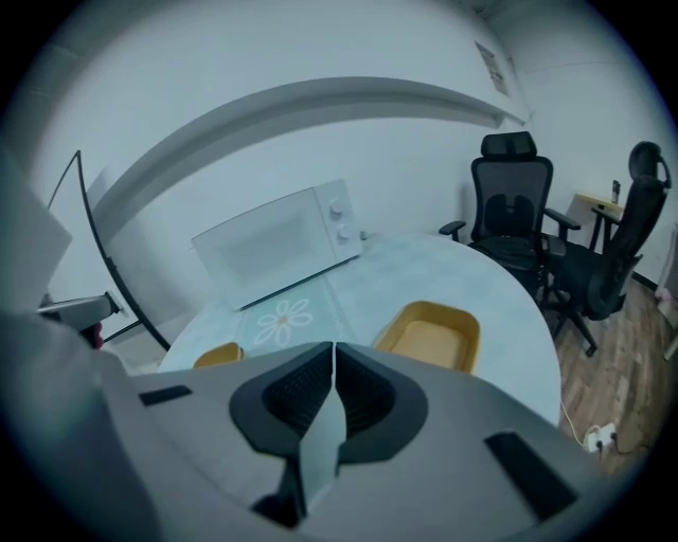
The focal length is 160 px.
Is pixel column 248, row 154 or is pixel column 307, row 223 the farther one from the camera? Answer: Pixel column 248, row 154
distance from camera to pixel column 311, row 180? Answer: Approx. 726mm
Quick one: depth of pixel column 465, row 326? Answer: Approx. 183mm
What's the depth to pixel column 415, row 255? Answer: Approx. 436mm
For the log: distance between pixel column 441, row 289 and pixel column 465, row 326? Answer: Approx. 117mm
Now find how far pixel column 415, row 255 is from pixel column 307, row 223. Answer: Approx. 320mm
How far are pixel column 311, row 180 and pixel column 352, row 330 from each other? Answer: Approx. 718mm
